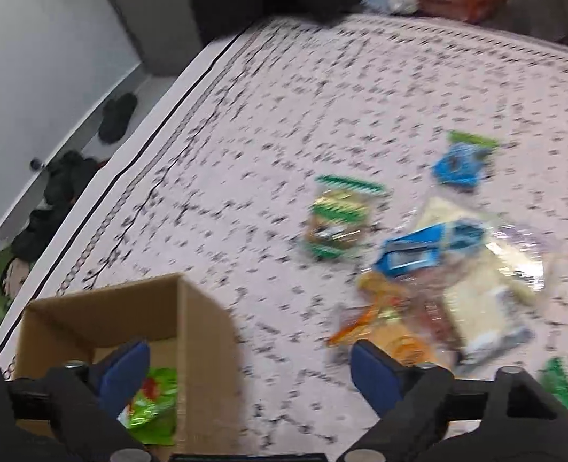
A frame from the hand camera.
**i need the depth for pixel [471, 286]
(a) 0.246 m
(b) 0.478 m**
(a)

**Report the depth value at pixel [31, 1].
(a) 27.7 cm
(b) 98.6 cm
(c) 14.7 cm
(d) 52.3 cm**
(b)

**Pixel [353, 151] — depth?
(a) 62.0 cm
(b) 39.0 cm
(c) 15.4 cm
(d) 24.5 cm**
(b)

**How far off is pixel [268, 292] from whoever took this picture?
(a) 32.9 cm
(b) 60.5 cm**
(a)

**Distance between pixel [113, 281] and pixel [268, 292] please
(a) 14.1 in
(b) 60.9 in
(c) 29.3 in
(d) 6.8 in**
(d)

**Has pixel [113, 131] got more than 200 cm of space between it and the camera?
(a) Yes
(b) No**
(b)

